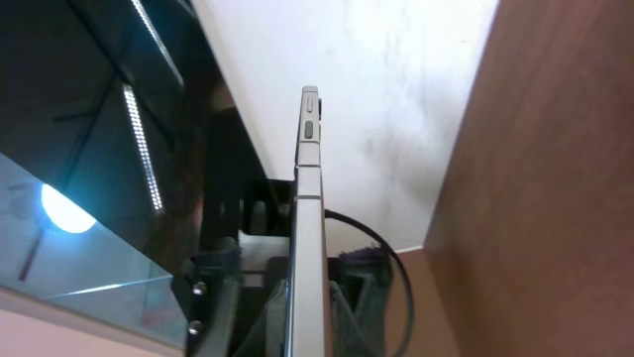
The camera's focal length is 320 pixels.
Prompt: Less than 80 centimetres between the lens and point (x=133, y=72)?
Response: yes

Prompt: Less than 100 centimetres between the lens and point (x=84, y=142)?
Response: yes

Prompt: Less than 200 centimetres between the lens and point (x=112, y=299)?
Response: yes

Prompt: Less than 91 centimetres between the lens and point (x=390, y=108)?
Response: yes

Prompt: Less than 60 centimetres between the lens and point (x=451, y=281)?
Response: no

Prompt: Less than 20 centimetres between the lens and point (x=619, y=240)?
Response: no

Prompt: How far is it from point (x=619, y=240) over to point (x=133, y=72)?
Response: 62.3 centimetres

